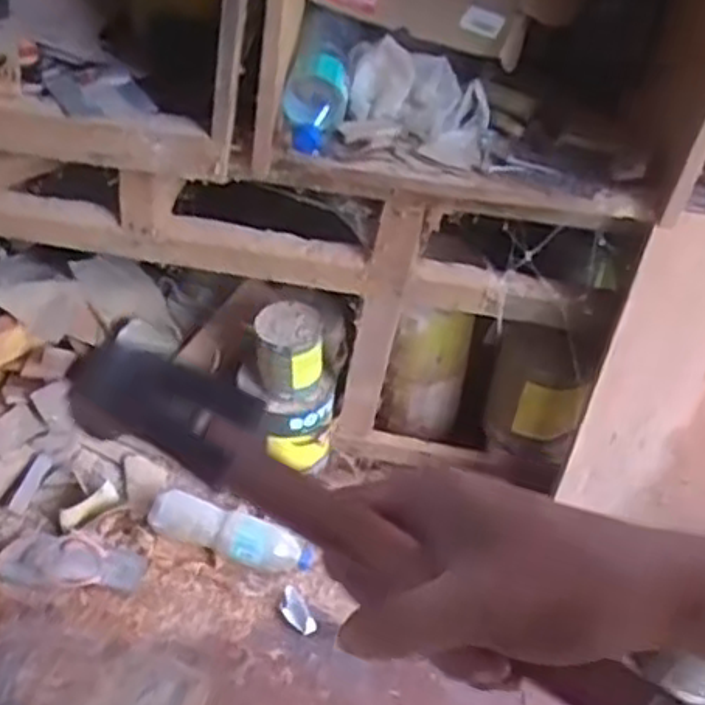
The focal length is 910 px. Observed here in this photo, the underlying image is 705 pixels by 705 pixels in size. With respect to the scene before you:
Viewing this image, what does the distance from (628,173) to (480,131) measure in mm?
193

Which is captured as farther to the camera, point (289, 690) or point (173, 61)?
point (289, 690)

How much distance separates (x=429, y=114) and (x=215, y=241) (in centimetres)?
40.1

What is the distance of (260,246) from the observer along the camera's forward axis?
140.4 cm

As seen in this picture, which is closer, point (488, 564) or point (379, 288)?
point (488, 564)

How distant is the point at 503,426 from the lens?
5.390 ft

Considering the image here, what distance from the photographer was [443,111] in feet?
3.977

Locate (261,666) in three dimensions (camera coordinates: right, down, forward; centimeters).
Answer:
(-14.1, 49.0, 139.3)

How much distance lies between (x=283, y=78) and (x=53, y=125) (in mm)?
282

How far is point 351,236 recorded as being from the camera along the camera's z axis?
1365 mm

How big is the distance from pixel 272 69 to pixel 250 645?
861 mm

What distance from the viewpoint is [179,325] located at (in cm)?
172.1

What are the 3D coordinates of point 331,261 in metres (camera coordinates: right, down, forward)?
(-0.032, -0.137, 1.378)

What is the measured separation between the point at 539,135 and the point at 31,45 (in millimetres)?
680

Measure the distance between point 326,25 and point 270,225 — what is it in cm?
31.4

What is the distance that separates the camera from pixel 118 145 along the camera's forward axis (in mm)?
1080

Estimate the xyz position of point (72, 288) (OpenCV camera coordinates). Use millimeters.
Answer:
(-528, -121, 1697)

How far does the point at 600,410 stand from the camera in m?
1.331

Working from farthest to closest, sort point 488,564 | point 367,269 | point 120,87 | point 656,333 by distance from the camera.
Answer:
point 367,269
point 656,333
point 120,87
point 488,564

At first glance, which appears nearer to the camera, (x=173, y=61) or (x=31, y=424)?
(x=173, y=61)

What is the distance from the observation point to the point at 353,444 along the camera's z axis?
165.8cm

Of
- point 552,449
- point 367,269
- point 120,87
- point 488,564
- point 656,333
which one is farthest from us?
point 552,449

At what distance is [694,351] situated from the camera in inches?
51.18
